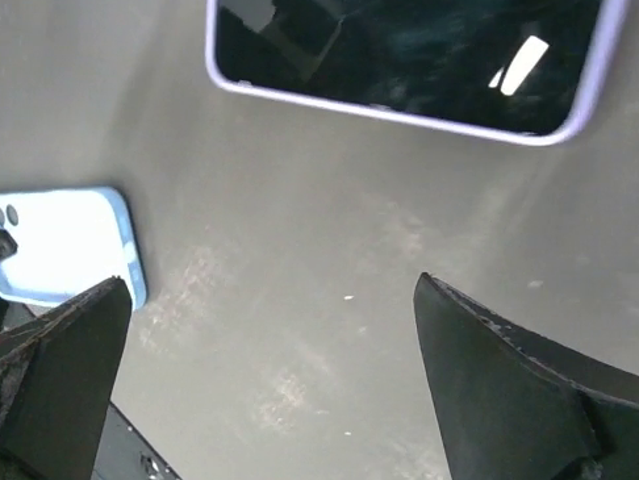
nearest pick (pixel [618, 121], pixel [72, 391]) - pixel [72, 391]
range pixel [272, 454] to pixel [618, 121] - 232 mm
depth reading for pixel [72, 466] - 107 mm
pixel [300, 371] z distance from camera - 263 mm
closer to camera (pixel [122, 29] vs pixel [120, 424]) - pixel [122, 29]
